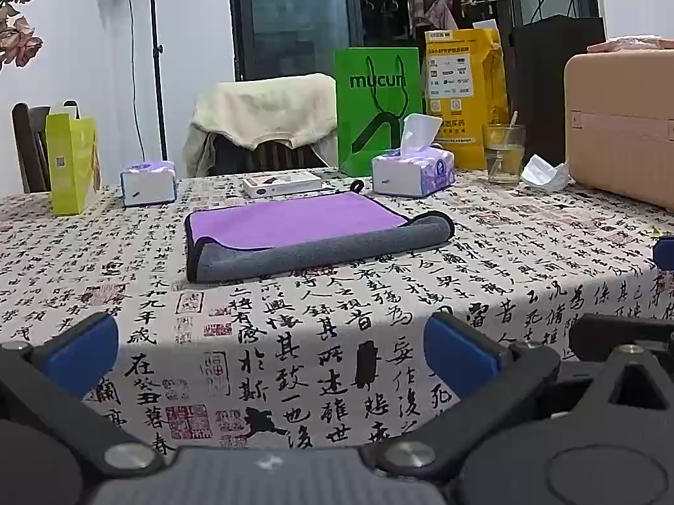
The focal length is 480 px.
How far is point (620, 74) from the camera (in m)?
0.57
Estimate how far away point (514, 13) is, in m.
2.45
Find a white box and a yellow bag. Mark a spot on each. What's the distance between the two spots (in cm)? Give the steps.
White box: pixel (147, 183), depth ≈ 84.4 cm
Yellow bag: pixel (465, 84), depth ≈ 95.3 cm
Gap across the image ≈ 67.5 cm
Depth gap = 95.3 − 84.4 = 10.9 cm
Distance = √(gap across the image² + depth gap²) = √(67.5² + 10.9²) = 68.4 cm
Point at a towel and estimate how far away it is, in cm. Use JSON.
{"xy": [291, 110], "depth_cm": 181.3}
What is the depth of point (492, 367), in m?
0.10
